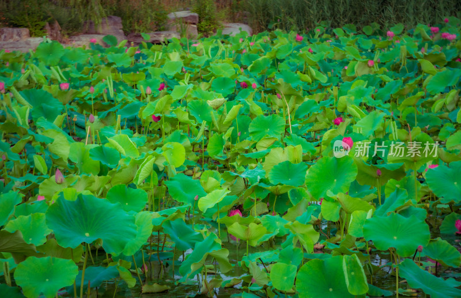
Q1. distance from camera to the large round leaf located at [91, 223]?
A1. Approx. 3.83 m.

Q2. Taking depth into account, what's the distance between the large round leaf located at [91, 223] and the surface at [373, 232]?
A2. Approx. 1.62 m.

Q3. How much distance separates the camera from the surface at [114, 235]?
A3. Approx. 3.86 m.

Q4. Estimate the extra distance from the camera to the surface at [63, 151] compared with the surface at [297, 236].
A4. Approx. 0.87 m.

